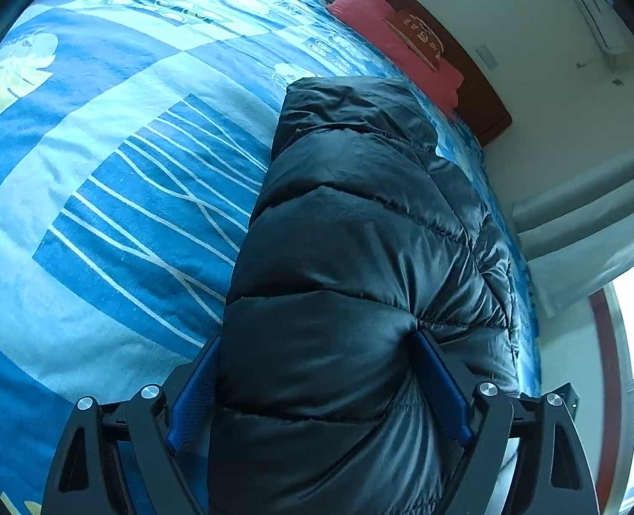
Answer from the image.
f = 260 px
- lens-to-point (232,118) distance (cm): 16
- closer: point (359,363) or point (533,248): point (359,363)
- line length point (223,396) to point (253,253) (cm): 6
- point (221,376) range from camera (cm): 9
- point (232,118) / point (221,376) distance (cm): 16
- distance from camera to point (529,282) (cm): 71
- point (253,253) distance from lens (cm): 10
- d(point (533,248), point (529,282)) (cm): 12
